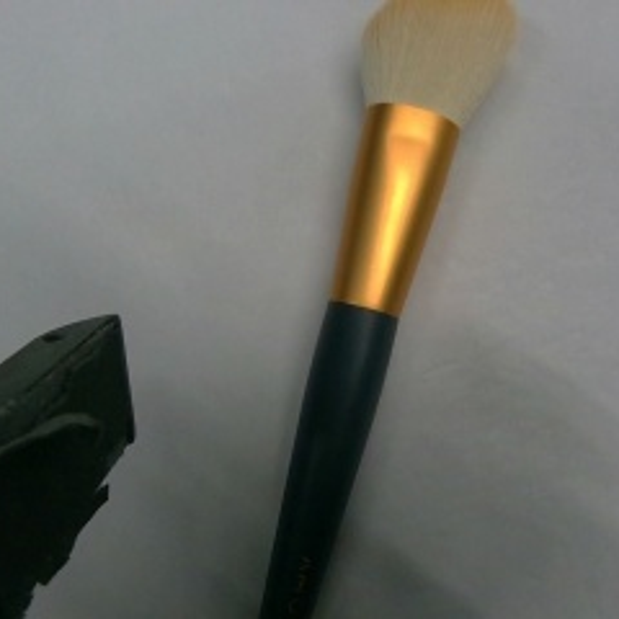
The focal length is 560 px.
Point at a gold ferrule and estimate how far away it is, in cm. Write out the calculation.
Pixel: (408, 135)
Edges: (366, 308), (416, 108)
Apparent span = sqrt((416 - 366)^2 + (308 - 108)^2) = 206 px
Physical span: about 4.7 cm
Depth = focal length * physical span / apparent span = 560 * 4.7 / 206 = 12.8 cm
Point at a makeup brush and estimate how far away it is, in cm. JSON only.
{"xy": [437, 42], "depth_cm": 13.3}
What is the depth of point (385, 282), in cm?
12.6
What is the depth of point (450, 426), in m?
0.138
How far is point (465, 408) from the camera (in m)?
0.139
